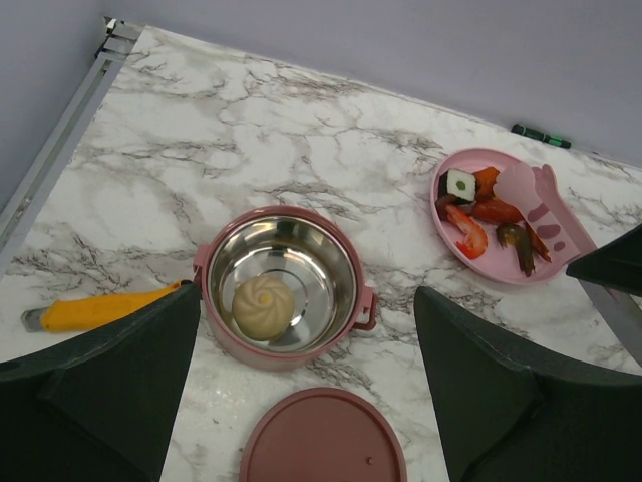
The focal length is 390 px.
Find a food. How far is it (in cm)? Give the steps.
Position in the image: (264, 300)
Edges: (263, 275), (263, 339)
Apparent span = 339 - 275 = 64 px
Actual span ~ 5.9 cm
Distance = focal length * actual span / apparent span = 390 * 5.9 / 64 = 36.0 cm
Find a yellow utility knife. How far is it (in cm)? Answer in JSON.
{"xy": [90, 313], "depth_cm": 34.4}
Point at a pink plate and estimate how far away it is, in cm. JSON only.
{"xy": [498, 265], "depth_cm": 48.3}
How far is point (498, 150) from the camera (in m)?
0.58
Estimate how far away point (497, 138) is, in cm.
59.3
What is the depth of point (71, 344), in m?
0.09
